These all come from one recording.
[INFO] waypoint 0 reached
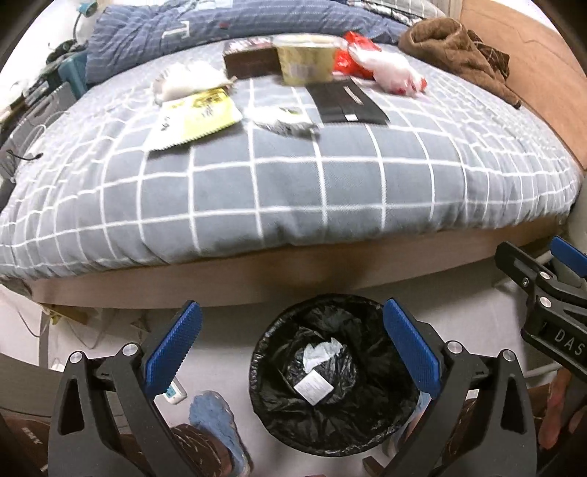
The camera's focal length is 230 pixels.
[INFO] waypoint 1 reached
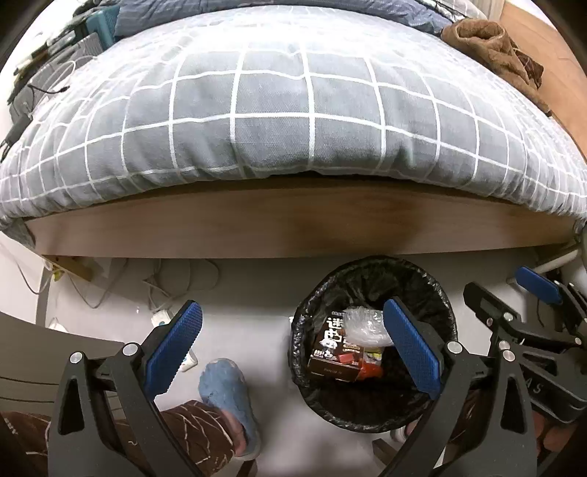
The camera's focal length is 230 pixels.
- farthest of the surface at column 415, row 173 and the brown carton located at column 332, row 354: The brown carton located at column 332, row 354.
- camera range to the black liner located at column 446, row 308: 30.4 centimeters.
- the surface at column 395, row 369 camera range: 36.1 centimeters.
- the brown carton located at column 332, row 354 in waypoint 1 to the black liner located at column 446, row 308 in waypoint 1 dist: 21.4 centimeters.
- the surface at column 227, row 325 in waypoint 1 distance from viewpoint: 54.0 centimeters.
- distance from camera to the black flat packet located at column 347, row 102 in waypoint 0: 18.5 centimeters.
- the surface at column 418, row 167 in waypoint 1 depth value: 14.6 centimeters.
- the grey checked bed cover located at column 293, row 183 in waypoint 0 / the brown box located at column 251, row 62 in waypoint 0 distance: 23.2 centimeters.
